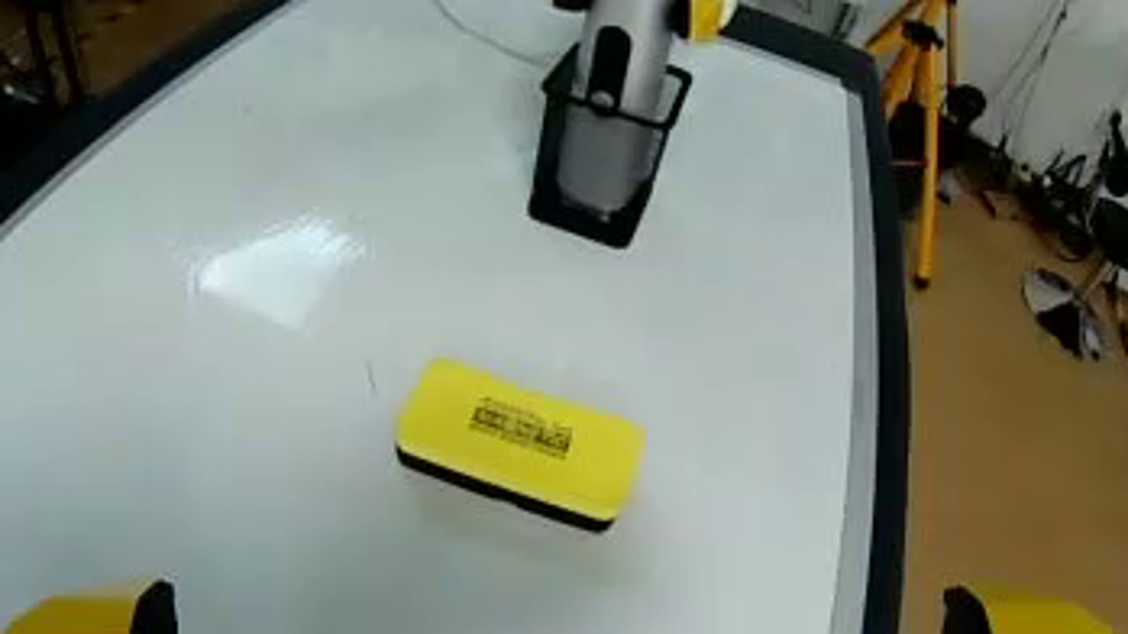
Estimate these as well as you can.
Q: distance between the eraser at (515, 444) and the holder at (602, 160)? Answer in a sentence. distance from the eraser to the holder is roughly 178 mm
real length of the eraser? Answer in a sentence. Measured along its longest side, the eraser is about 109 mm.
